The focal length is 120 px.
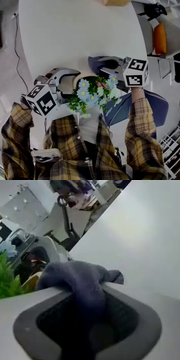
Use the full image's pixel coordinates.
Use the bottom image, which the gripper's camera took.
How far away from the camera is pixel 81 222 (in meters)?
2.308

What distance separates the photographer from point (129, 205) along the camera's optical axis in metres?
0.298

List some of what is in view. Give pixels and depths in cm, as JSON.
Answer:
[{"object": "cloth", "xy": [76, 284], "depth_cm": 9.5}]

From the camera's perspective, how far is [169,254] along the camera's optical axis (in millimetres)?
130

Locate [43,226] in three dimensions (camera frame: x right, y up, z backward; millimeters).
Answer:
(-1086, 955, -2457)

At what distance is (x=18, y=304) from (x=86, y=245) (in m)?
0.276

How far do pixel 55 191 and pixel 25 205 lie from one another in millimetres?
992

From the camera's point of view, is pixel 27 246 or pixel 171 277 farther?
pixel 27 246

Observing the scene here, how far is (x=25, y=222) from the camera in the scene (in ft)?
7.765

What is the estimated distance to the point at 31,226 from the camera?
2.452 meters

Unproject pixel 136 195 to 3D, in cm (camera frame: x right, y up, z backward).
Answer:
(15.6, 23.3, -30.9)

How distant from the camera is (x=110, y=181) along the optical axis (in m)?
2.275

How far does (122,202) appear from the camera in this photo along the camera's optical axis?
35.0 cm

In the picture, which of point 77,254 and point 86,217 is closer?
point 77,254

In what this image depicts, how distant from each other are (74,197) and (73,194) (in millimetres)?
103

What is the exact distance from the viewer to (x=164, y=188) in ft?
0.699

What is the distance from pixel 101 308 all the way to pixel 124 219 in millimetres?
244

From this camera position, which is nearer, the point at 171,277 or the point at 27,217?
the point at 171,277
